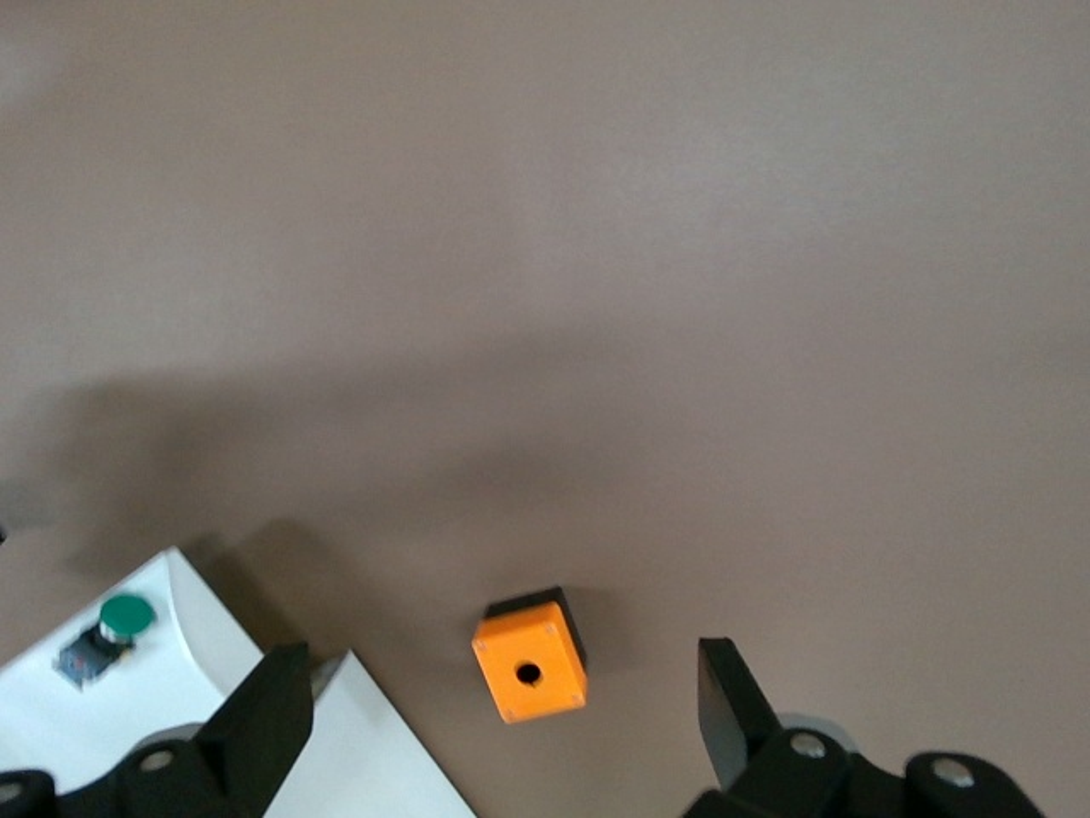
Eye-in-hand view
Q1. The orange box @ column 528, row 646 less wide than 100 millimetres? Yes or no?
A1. Yes

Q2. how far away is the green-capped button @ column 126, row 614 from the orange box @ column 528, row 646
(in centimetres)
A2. ~32.9 centimetres

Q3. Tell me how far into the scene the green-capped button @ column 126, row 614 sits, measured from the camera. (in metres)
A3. ~0.533 metres

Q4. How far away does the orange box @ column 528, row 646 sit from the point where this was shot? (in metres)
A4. ~0.529 metres

